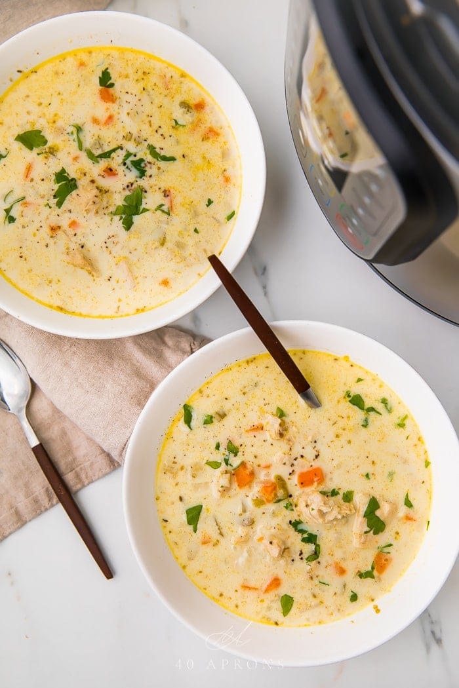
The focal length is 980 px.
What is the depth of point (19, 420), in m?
0.622
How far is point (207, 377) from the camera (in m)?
0.591
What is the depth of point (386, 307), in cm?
61.6
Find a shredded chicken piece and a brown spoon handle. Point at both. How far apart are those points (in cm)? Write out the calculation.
Shredded chicken piece: at (321, 508), depth ≈ 57.6 cm
Brown spoon handle: at (70, 507), depth ≈ 61.3 cm
Difference in the image plane ≈ 15.4 cm
Depth difference = 61.3 - 57.6 = 3.7 cm
Total distance = √(difference in the image plane² + depth difference²) = √(15.4² + 3.7²) = 15.8 cm
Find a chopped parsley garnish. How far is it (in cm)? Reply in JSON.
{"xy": [130, 208], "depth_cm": 60.2}
